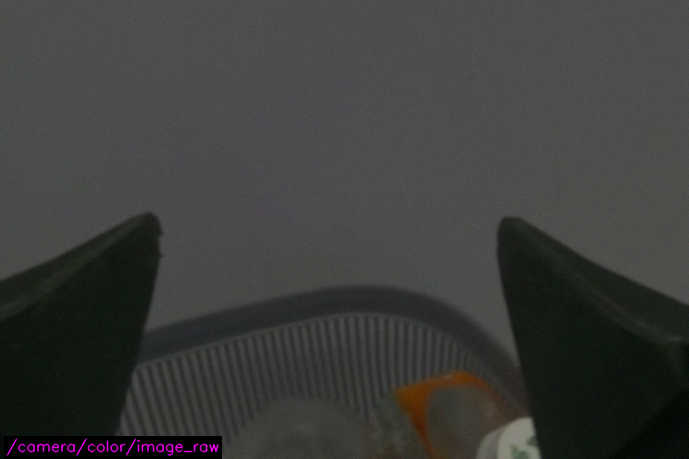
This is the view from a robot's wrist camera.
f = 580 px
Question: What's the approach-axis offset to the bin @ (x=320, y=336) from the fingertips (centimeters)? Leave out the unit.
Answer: 5.9

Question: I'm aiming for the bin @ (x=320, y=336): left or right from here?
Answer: left

